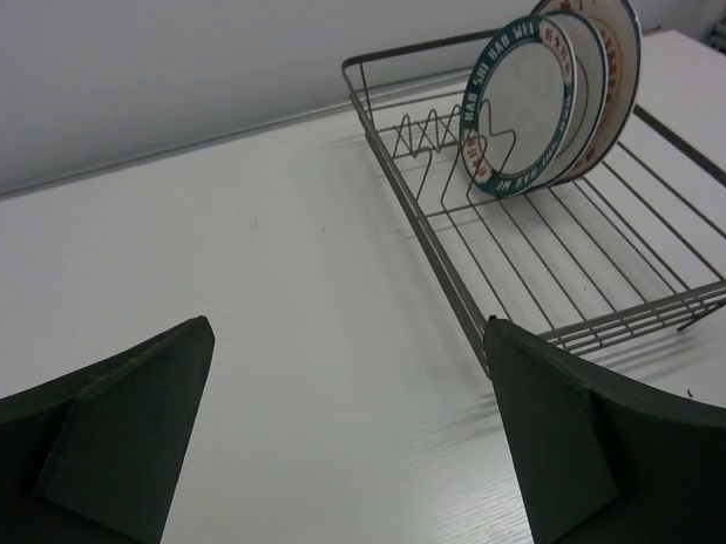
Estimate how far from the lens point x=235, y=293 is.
About 46.0 cm
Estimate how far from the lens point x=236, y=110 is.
About 67.8 cm
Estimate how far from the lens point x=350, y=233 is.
About 50.5 cm
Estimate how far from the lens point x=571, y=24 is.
About 43.5 cm
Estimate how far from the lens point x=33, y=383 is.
About 41.4 cm
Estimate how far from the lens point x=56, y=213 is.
About 56.4 cm
